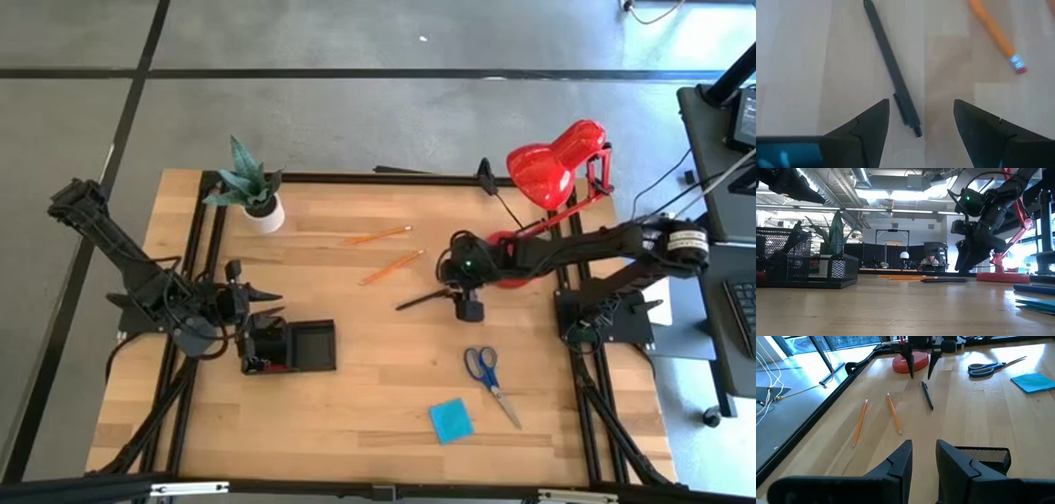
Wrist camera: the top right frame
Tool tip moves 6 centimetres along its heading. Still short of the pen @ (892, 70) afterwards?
No

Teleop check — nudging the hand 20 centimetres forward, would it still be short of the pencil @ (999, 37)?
No

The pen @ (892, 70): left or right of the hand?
Left

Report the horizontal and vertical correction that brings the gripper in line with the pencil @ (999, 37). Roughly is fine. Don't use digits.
Right nine centimetres; up five centimetres

